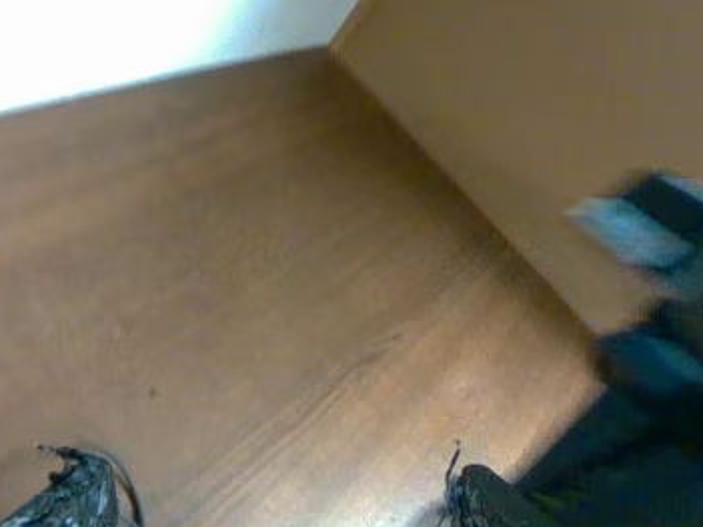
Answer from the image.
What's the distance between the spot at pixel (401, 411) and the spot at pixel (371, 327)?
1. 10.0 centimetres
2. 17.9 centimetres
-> 1
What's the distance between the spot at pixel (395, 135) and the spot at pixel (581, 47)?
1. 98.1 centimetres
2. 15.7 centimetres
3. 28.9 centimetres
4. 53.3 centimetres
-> 3
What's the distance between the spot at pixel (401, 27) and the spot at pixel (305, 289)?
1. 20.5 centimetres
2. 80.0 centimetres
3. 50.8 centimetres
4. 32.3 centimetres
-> 3
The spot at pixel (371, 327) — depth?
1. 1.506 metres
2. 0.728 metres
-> 2
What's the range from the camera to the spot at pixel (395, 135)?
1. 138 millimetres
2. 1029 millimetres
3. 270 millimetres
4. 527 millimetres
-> 2
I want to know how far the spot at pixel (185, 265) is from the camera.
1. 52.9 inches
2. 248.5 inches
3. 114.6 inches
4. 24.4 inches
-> 4
